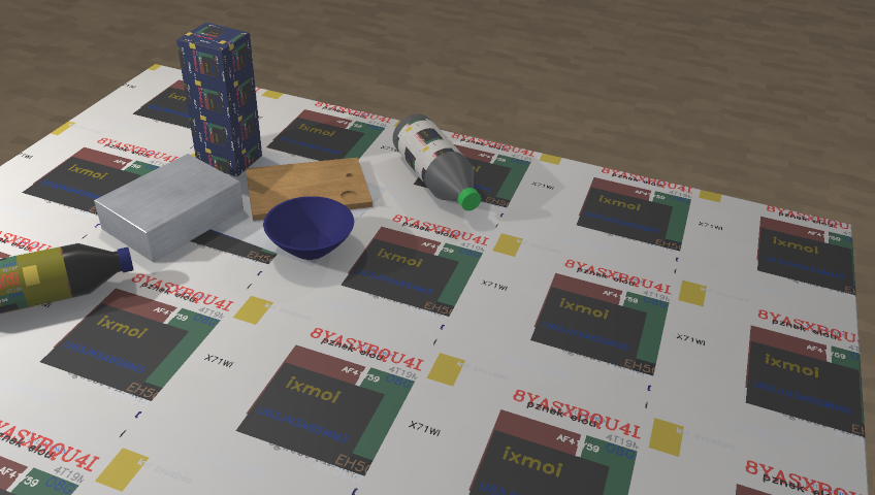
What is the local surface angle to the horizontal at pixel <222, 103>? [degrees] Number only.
90
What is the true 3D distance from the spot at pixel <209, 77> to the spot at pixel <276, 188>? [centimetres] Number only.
17.6
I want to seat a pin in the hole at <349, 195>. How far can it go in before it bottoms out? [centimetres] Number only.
0.4
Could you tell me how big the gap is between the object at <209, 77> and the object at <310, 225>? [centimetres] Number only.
14.6
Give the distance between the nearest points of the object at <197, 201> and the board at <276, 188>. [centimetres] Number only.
1.0
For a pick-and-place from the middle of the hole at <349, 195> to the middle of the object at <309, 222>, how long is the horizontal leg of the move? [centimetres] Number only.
11.8
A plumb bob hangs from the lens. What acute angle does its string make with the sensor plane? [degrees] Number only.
39
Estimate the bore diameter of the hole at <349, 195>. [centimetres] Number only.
2.4
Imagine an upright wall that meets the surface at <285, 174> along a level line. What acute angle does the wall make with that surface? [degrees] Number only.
90
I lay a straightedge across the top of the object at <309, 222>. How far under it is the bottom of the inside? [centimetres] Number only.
3.7
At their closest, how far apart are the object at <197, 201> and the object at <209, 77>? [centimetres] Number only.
3.8
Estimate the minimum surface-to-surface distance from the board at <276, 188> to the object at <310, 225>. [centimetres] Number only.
3.1
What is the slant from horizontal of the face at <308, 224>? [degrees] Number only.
48
